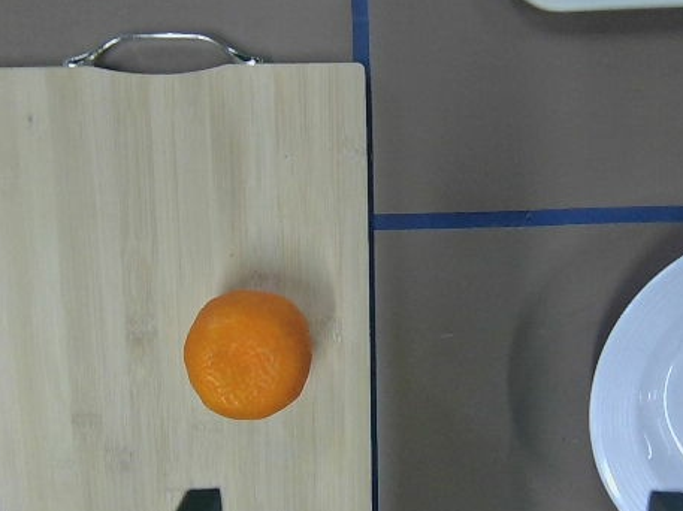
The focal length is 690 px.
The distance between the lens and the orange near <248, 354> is 32.2 cm.
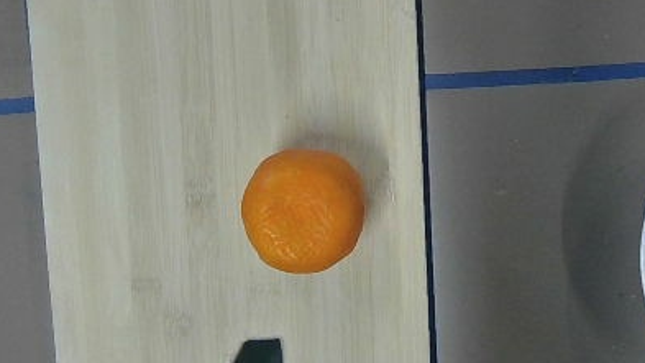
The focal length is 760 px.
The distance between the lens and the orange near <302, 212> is 42.2 cm.
